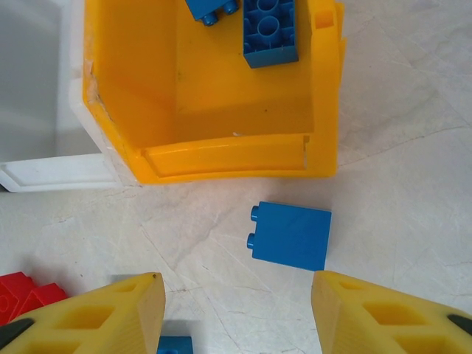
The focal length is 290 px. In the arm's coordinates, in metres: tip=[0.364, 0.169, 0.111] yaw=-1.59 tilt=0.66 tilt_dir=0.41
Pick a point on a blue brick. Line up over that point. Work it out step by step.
Blue brick: pixel (290, 237)
Where the gripper would land: (274, 258)
Error right in the picture ≈ 0.010 m
Error up in the picture ≈ 0.011 m
Picture right, in the arm's axes = (cos(yaw), sin(yaw)) = (cos(-1.59), sin(-1.59)) = (-0.019, -1.000)
Picture up, in the arm's axes = (-sin(yaw), cos(yaw)) = (1.000, -0.019)
Move = error right * picture right + error up * picture up = 0.010 * (-0.019, -1.000) + 0.011 * (1.000, -0.019) = (0.011, -0.010) m
Goal = tip + move = (0.364, 0.169) + (0.011, -0.010) = (0.375, 0.159) m
Length of the move = sqrt(0.011^2 + (-0.010)^2) = 0.015 m
Already lined up (within 0.02 m)? 0.015 < 0.02, so yes
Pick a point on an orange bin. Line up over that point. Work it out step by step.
Orange bin: pixel (174, 95)
Where the gripper would land: (274, 258)
Error right in the picture ≈ -0.072 m
Error up in the picture ≈ 0.109 m
Picture right, in the arm's axes = (cos(yaw), sin(yaw)) = (cos(-1.59), sin(-1.59)) = (-0.019, -1.000)
Picture up, in the arm's axes = (-sin(yaw), cos(yaw)) = (1.000, -0.019)
Move = error right * picture right + error up * picture up = -0.072 * (-0.019, -1.000) + 0.109 * (1.000, -0.019) = (0.110, 0.070) m
Goal = tip + move = (0.364, 0.169) + (0.110, 0.070) = (0.474, 0.239) m
Length of the move = sqrt(0.110^2 + 0.070^2) = 0.130 m
Already lined up (within 0.02 m)? 0.130 >= 0.02, so no
